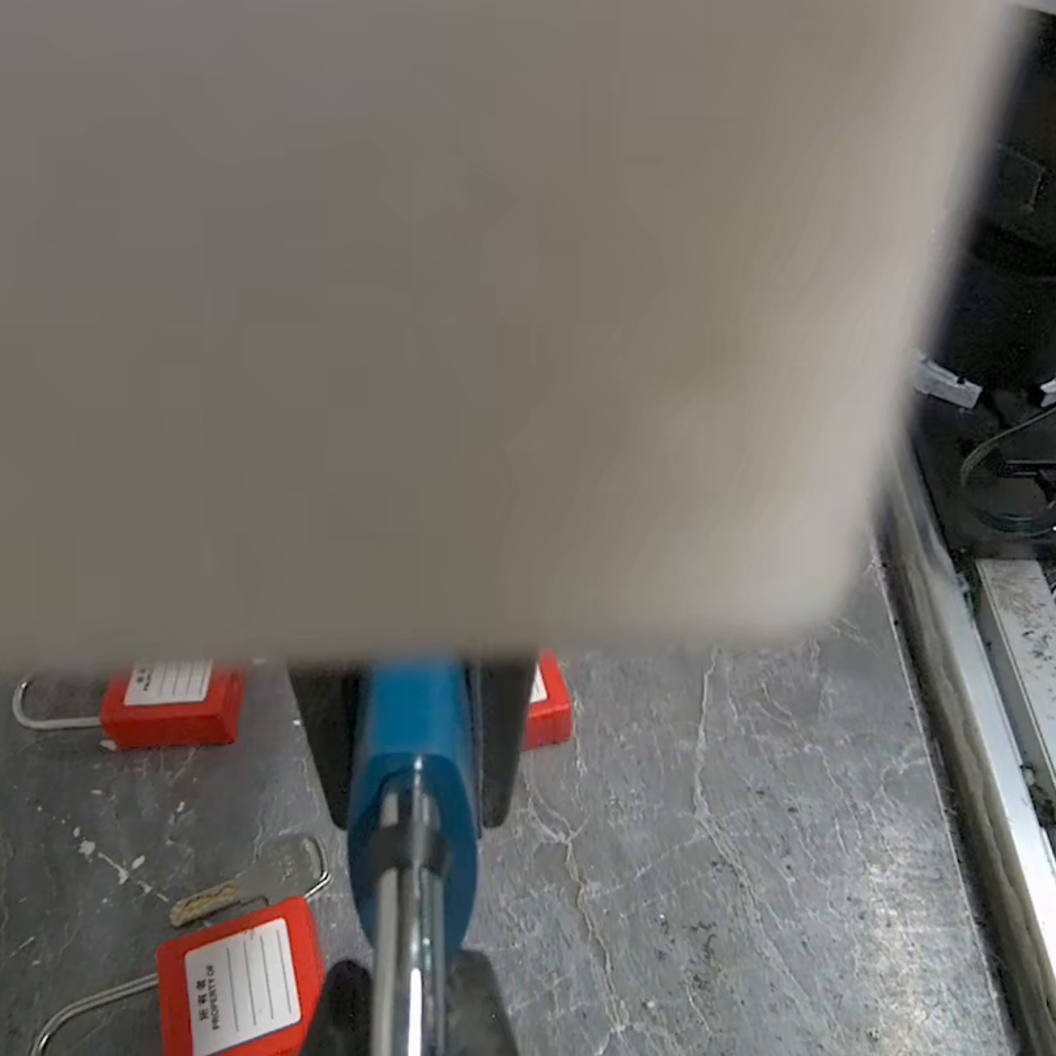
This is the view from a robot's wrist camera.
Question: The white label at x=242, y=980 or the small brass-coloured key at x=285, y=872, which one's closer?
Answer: The white label.

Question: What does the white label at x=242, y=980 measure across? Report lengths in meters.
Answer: Looks like 0.031 meters.

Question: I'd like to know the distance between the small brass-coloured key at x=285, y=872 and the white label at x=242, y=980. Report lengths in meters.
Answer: About 0.041 meters.

